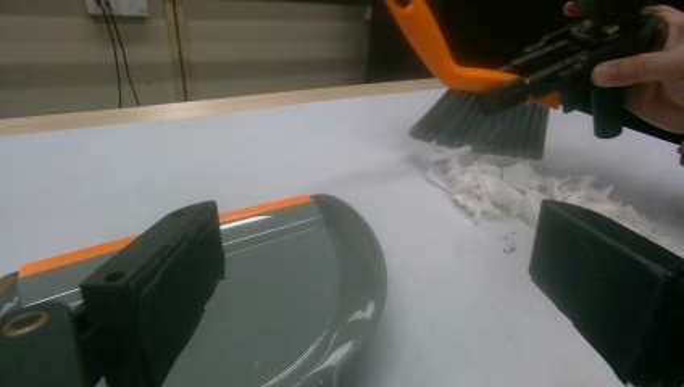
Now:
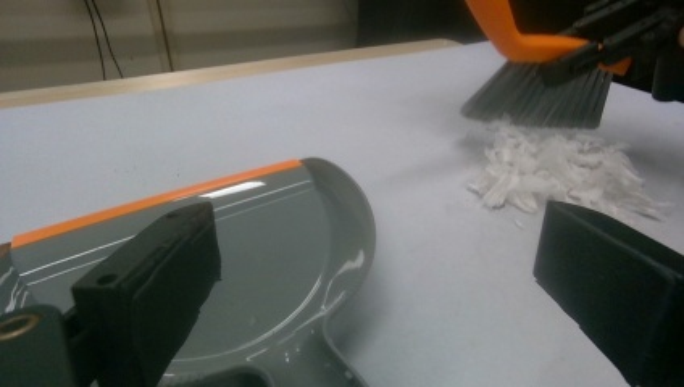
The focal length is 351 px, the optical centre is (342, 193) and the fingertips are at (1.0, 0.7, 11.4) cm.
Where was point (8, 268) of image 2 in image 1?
[13, 298]
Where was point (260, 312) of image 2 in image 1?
[264, 356]
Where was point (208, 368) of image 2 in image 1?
out of view
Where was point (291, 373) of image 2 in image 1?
out of view
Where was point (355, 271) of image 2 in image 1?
[366, 320]
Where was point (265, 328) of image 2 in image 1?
[270, 374]
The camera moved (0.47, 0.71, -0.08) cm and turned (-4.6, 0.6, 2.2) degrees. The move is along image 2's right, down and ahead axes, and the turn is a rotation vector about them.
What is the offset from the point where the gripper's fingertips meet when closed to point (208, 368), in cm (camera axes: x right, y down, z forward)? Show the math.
Match in image 1: out of view, so can't triangulate
Depth ≈ 15.0 cm
Right of the camera = (x - centre x) × depth / focal length = (208 - 342) × 15.0 / 351 = -5.7 cm
Down from the camera = (y - centre y) × depth / focal length = (368 - 193) × 15.0 / 351 = 7.5 cm
From the fingertips = (right, down, depth) - fingertips = (-5.7, 7.5, 15.0) - (1.0, 0.7, 11.4) = (-6.7, 6.8, 3.6) cm
Is that point where the fingertips would close? no
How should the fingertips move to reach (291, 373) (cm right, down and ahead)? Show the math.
Match in image 1: out of view, so can't triangulate
Depth ≈ 15.2 cm
Right of the camera = (x - centre x) × depth / focal length = (291 - 342) × 15.2 / 351 = -2.2 cm
Down from the camera = (y - centre y) × depth / focal length = (373 - 193) × 15.2 / 351 = 7.8 cm
From the fingertips = (right, down, depth) - fingertips = (-2.2, 7.8, 15.2) - (1.0, 0.7, 11.4) = (-3.2, 7.1, 3.8) cm
Is that point where the fingertips would close? no
